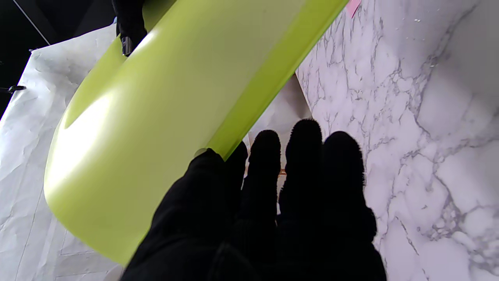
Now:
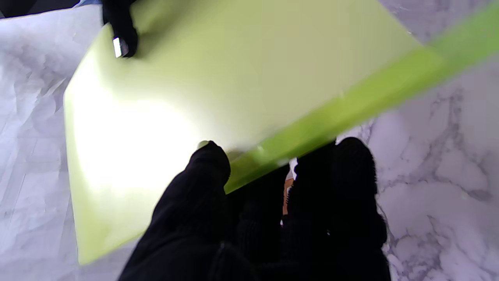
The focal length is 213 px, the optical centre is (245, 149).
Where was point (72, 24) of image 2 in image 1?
[108, 40]
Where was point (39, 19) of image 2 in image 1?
[81, 39]
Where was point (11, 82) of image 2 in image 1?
[63, 97]
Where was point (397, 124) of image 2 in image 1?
[455, 81]
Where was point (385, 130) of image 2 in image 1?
[440, 91]
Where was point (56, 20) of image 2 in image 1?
[95, 38]
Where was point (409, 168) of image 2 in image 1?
[475, 128]
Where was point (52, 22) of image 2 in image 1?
[92, 41]
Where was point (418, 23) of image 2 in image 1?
out of view
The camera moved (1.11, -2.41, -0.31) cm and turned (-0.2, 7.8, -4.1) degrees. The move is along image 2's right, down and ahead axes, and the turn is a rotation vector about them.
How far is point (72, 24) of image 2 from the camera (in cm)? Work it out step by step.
In image 1: (108, 40)
Lens distortion: small
Corrected for the turn = (108, 40) rotated by (0.2, -7.8, 4.1) degrees = (72, 16)
Parallax in y = 16 − 24 = -8 px, too small to triangulate
Estimated depth ≈ 79.4 cm
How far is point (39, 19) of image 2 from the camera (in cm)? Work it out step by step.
In image 1: (81, 39)
Lens distortion: small
Corrected for the turn = (81, 39) rotated by (0.2, -7.8, 4.1) degrees = (39, 10)
Parallax in y = 10 − 19 = -9 px, too small to triangulate
Estimated depth ≈ 79.9 cm
